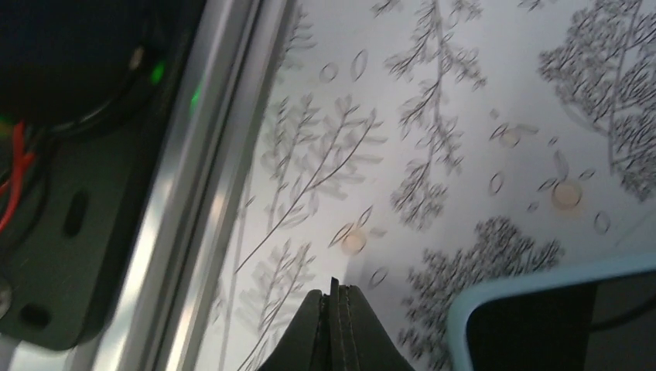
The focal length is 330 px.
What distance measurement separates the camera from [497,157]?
11.3cm

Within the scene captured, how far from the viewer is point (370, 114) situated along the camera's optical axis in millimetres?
119

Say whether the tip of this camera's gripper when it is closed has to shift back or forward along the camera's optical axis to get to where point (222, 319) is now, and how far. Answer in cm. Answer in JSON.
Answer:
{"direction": "forward", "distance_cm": 2.1}

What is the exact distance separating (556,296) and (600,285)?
13 mm

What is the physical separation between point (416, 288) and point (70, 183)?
0.122 m

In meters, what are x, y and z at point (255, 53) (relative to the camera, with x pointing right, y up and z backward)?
(-0.028, 0.051, -0.126)

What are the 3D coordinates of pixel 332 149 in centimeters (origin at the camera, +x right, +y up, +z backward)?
(0.1, 1.4, -11.9)

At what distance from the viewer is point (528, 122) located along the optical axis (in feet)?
0.372

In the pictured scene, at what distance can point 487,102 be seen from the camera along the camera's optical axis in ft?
0.379

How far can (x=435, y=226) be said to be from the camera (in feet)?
0.369

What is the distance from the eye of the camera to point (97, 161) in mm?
112

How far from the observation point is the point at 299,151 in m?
0.120

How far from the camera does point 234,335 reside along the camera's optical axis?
0.377 feet

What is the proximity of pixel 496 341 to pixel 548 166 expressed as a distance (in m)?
0.060

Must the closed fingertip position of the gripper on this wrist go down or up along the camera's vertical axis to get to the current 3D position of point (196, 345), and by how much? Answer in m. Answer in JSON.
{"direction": "down", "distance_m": 0.021}

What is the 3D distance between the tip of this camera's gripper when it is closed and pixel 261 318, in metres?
0.034

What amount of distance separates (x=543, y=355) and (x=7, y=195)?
179mm

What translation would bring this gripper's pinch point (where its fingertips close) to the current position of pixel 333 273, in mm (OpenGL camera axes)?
(-1, 5, -19)

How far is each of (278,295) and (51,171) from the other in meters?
0.088

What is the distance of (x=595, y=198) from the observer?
0.356 feet

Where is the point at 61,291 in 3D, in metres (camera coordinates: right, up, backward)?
(-0.088, -0.034, -0.108)

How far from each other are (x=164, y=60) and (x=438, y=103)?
0.321ft
